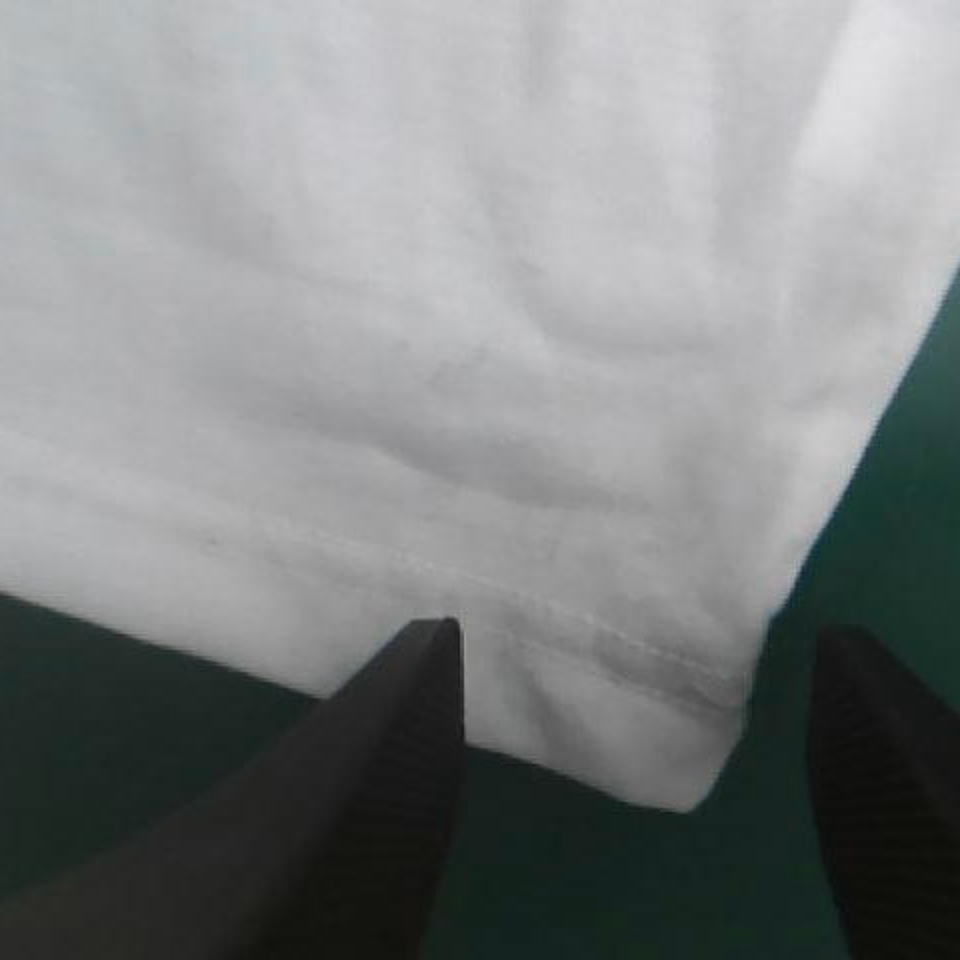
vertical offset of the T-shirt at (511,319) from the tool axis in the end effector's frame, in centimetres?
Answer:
Up by 4.3 cm
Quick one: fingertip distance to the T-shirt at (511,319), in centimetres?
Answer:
About 4.9 cm
